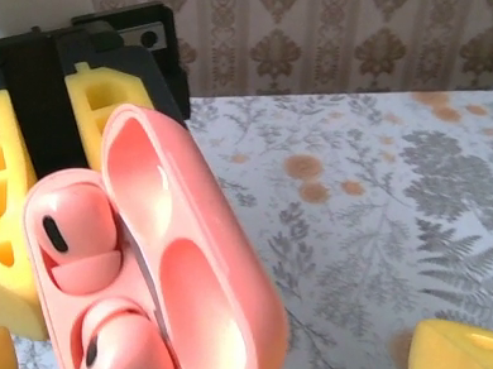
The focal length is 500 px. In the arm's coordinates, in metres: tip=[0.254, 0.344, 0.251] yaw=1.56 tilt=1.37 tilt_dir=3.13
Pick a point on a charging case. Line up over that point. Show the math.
Charging case: at (210, 298)
Spot straight below the gripper: (213, 346)
Gap right in the picture ≈ 0.000 m
Gap up in the picture ≈ -0.001 m
Picture right, in the arm's axes = (cos(yaw), sin(yaw)) = (cos(1.56), sin(1.56)) = (0.011, 1.000)
Picture up, in the arm's axes = (-sin(yaw), cos(yaw)) = (-1.000, 0.011)
Move = gap right × picture right + gap up × picture up = 0.000 × (0.011, 1.000) + (-0.001) × (-1.000, 0.011) = (0.001, 0.000) m
Goal = tip + move = (0.254, 0.344) + (0.001, 0.000) = (0.255, 0.344) m
Length of the move = √(0.001² + 0.000²) = 0.001 m
Lined up to begin with (within 0.02 m)? 0.001 < 0.02, so yes
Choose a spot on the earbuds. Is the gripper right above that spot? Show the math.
Earbuds: at (71, 236)
Spot straight below the gripper: (213, 346)
Gap right in the picture ≈ -0.025 m
Gap up in the picture ≈ 0.011 m
Picture right, in the arm's axes = (cos(yaw), sin(yaw)) = (cos(1.56), sin(1.56)) = (0.011, 1.000)
Picture up, in the arm's axes = (-sin(yaw), cos(yaw)) = (-1.000, 0.011)
Move = gap right × picture right + gap up × picture up = -0.025 × (0.011, 1.000) + 0.011 × (-1.000, 0.011) = (-0.011, -0.025) m
Goal = tip + move = (0.254, 0.344) + (-0.011, -0.025) = (0.243, 0.319) m
Length of the move = √((-0.011)² + (-0.025)²) = 0.027 m
Lined up (within 0.02 m)? 0.027 ≥ 0.02, so no
